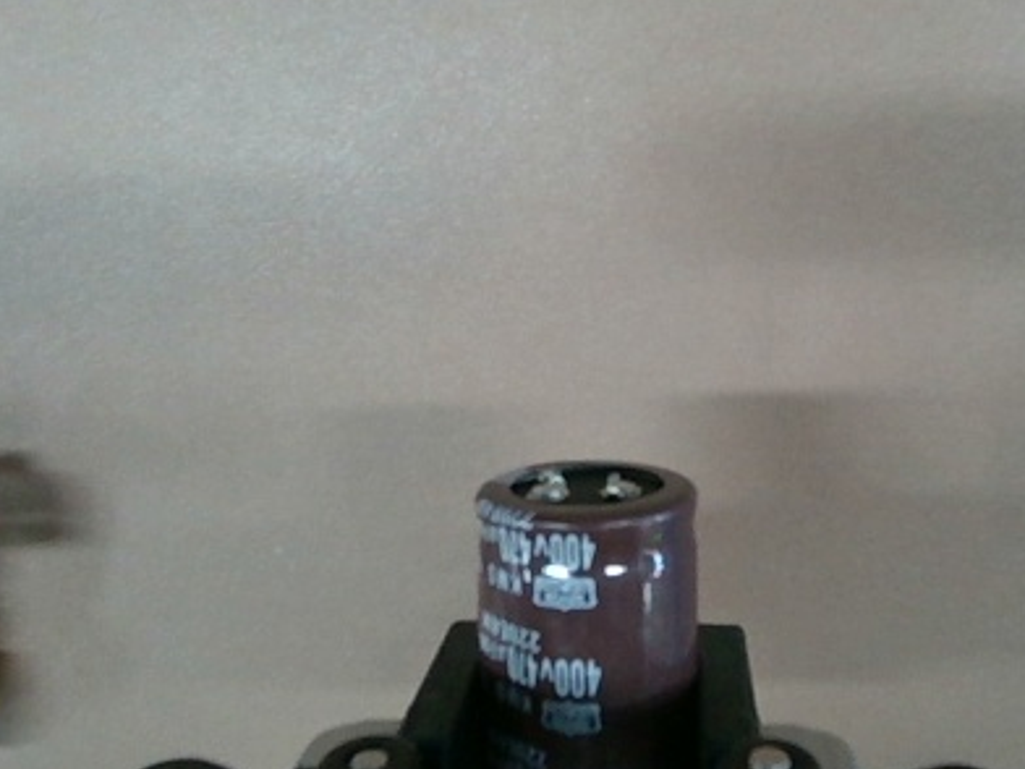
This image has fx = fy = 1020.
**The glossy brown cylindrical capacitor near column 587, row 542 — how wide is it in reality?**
Approximately 2.9cm.

